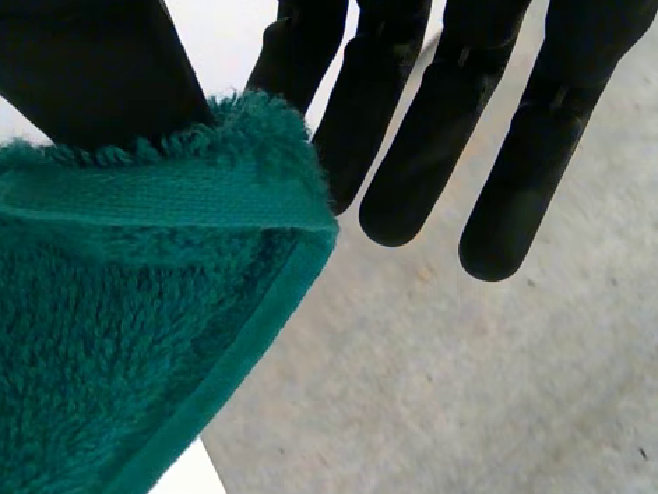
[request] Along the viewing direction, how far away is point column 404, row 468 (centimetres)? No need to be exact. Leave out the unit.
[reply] 65
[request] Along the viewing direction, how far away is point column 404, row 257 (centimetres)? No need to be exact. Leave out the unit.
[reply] 78
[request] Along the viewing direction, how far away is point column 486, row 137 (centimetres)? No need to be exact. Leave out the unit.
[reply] 80
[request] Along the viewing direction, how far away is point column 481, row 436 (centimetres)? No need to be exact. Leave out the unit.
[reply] 62
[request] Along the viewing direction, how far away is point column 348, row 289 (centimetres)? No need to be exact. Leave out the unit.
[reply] 80
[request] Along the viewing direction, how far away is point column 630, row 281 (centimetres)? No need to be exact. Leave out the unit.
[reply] 62
